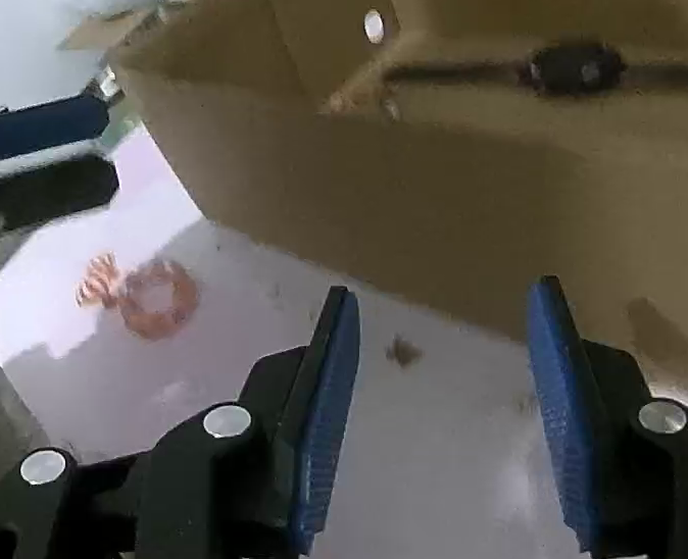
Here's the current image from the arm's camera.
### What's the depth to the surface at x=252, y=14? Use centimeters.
The camera is 36.3 cm from the surface at x=252, y=14.

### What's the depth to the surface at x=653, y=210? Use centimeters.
The camera is 13.1 cm from the surface at x=653, y=210.

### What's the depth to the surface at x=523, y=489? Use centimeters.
The camera is 20.1 cm from the surface at x=523, y=489.

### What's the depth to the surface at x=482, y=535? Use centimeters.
The camera is 19.6 cm from the surface at x=482, y=535.

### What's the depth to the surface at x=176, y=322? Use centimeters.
The camera is 33.1 cm from the surface at x=176, y=322.

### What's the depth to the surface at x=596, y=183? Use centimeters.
The camera is 13.6 cm from the surface at x=596, y=183.

